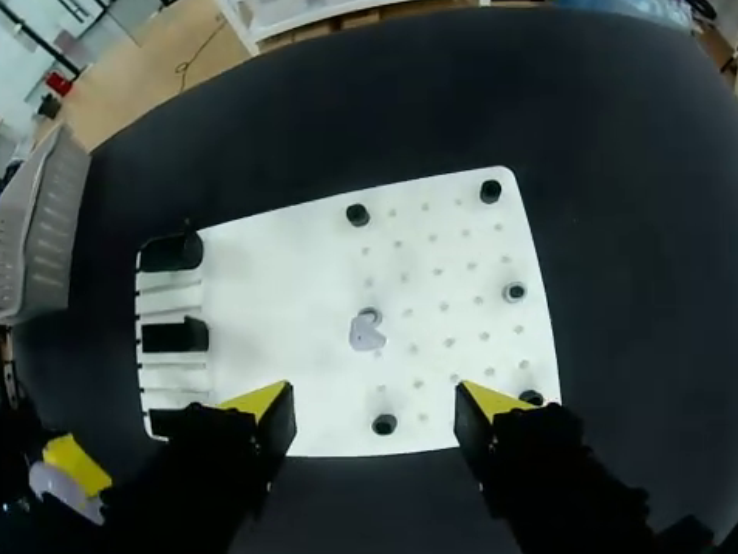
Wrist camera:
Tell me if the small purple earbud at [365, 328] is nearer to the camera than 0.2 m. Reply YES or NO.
YES.
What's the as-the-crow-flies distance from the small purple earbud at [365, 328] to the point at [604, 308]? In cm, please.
14.1 cm.
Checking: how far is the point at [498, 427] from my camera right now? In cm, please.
6.9 cm.
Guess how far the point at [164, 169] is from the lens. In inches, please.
10.0 in.
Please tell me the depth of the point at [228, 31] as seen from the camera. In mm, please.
1430 mm.
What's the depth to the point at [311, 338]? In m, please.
0.188 m.
